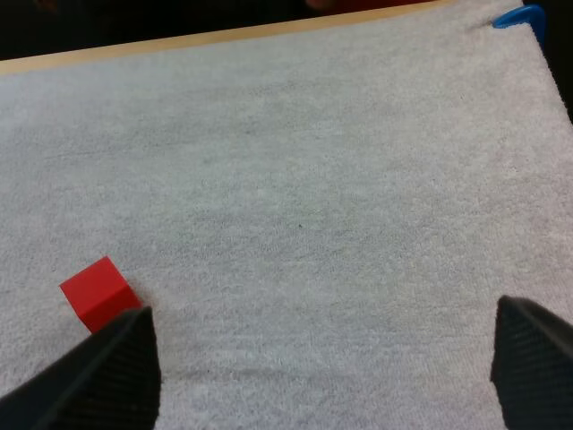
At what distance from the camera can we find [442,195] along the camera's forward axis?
0.440 metres

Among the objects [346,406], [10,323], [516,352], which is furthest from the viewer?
[10,323]

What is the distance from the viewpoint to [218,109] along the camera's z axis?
586mm

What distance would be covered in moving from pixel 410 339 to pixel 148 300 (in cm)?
19.9

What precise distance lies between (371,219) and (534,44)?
0.290 metres

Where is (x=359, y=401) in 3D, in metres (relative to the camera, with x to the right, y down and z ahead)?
(0.041, 0.109, 0.334)

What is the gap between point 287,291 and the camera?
0.402 meters

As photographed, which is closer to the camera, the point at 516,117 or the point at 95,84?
the point at 516,117

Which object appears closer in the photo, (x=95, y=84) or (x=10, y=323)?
(x=10, y=323)

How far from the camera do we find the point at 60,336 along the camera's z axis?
16.17 inches

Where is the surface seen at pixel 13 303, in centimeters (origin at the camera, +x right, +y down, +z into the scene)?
(-22.4, 6.4, 44.2)

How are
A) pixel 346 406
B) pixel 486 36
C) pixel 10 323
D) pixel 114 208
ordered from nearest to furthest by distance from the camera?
pixel 346 406
pixel 10 323
pixel 114 208
pixel 486 36

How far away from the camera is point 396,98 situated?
54.3 centimetres

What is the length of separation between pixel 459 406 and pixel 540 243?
14.0 centimetres

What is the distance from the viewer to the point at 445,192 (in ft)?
1.453

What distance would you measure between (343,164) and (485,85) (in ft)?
0.551

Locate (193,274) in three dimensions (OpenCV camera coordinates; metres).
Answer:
(-0.078, 0.040, 0.430)

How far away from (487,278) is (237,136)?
0.925ft

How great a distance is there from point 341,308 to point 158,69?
427mm

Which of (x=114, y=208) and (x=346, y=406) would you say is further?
(x=114, y=208)

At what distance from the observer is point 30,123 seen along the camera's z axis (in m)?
0.637

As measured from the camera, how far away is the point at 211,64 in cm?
65.6

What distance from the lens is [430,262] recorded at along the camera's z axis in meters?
0.396
